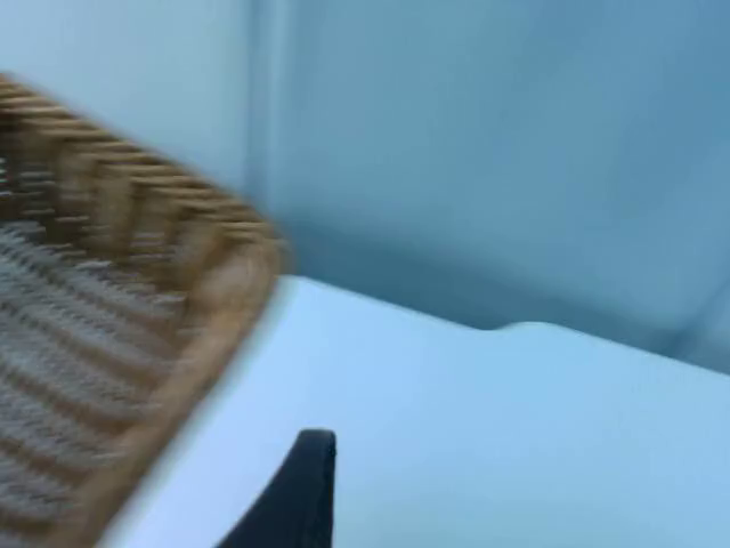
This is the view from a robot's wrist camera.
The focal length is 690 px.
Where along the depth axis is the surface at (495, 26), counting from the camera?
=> Around 0.467 m
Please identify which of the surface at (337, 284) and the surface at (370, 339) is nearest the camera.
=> The surface at (370, 339)
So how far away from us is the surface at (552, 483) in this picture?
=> Around 0.495 m
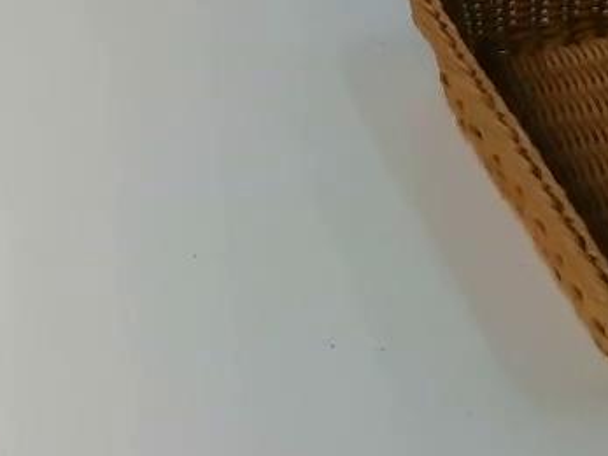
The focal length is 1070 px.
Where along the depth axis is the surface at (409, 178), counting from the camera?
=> Around 0.587 m
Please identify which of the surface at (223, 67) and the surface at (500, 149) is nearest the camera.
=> The surface at (500, 149)
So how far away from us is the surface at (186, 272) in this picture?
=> Around 0.533 m
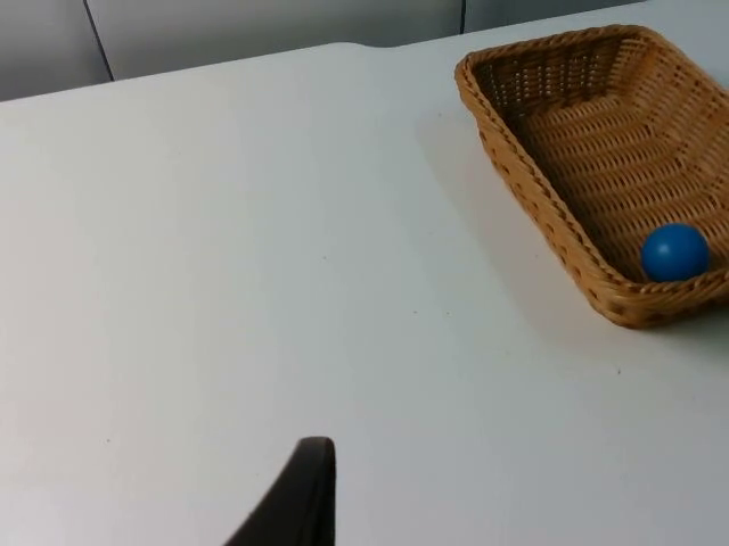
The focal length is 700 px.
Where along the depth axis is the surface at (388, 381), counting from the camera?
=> Around 0.466 m
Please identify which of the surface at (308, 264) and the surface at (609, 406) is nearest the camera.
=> The surface at (609, 406)
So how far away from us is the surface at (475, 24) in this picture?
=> Around 0.832 m
